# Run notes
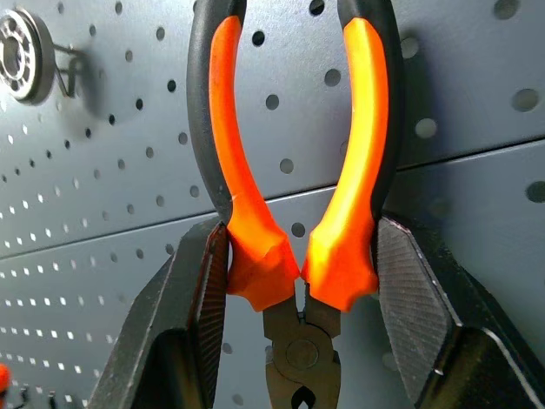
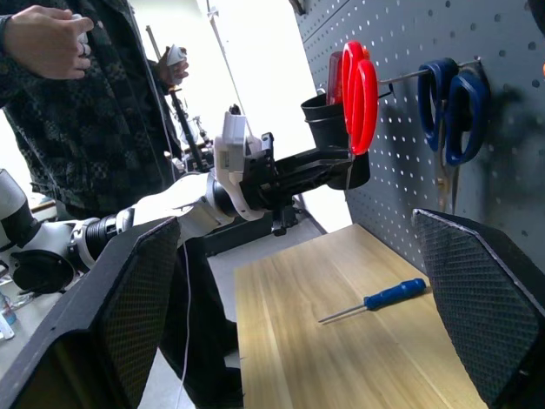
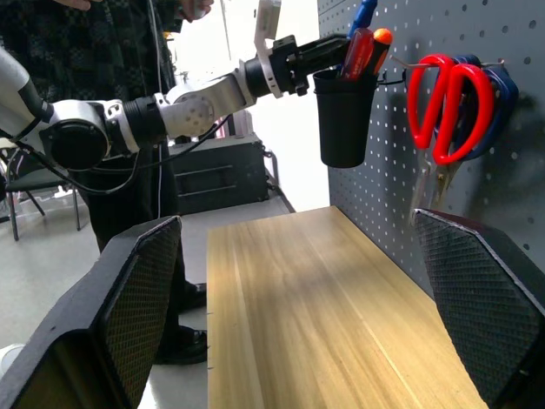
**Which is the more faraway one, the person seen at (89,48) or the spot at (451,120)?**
the person seen at (89,48)

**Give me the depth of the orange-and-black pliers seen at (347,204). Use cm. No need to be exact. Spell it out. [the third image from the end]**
eight centimetres

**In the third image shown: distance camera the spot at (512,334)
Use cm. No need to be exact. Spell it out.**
six centimetres

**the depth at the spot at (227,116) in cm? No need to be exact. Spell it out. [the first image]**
eight centimetres

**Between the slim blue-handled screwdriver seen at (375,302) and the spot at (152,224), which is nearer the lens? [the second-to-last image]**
the spot at (152,224)

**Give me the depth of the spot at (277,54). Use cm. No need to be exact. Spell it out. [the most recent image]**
thirty-eight centimetres

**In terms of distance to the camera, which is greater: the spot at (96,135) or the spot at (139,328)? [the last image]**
the spot at (96,135)

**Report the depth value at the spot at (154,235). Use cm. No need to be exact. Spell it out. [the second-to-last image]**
eight centimetres

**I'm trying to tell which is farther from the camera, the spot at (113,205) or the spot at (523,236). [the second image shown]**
the spot at (113,205)

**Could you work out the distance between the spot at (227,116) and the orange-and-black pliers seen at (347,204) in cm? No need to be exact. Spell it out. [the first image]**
four centimetres

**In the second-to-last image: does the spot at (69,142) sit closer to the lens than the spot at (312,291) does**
no

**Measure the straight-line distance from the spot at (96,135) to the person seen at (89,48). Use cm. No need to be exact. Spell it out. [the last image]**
fifty-one centimetres

